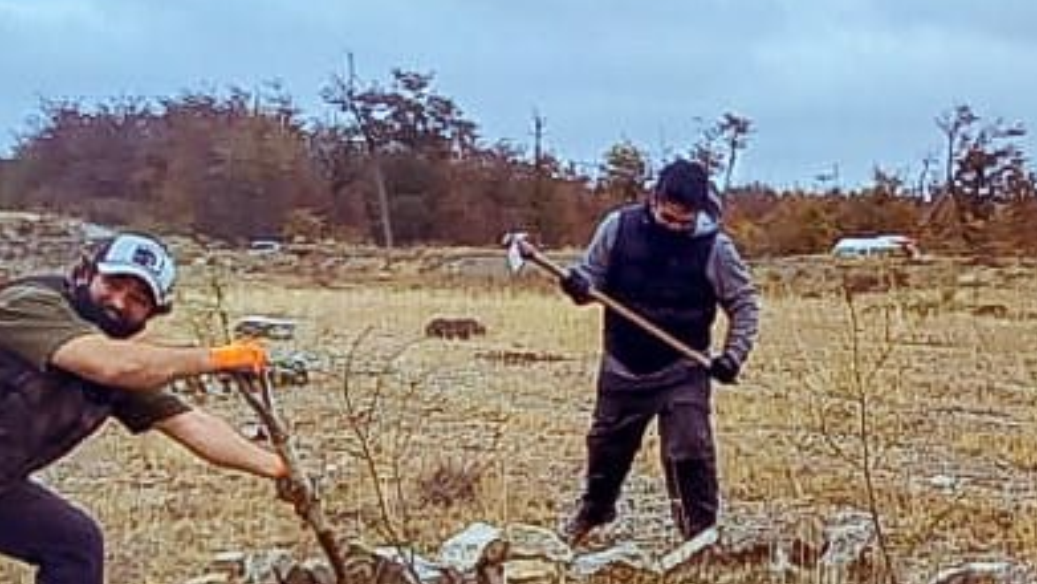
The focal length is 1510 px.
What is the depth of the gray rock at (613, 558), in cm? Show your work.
Edge pixels: (569, 567), (647, 557)
Actual size ≈ 30.0 cm
Size in pixels = √((647 − 569)² + (567 − 557)²) = 79 px
Distance = focal length × actual size ÷ size in pixels = 1510 × 30.0 ÷ 79 = 573.4 cm
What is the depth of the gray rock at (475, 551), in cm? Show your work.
Edge pixels: (441, 569), (503, 529)
Actual size ≈ 27.6 cm
Size in pixels = √((503 − 441)² + (569 − 529)²) = 74 px
Distance = focal length × actual size ÷ size in pixels = 1510 × 27.6 ÷ 74 = 563.2 cm
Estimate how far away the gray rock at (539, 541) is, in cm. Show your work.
Edge pixels: (507, 547), (572, 551)
Actual size ≈ 25.7 cm
Size in pixels = √((572 − 507)² + (551 − 547)²) = 65 px
Distance = focal length × actual size ÷ size in pixels = 1510 × 25.7 ÷ 65 = 597.0 cm
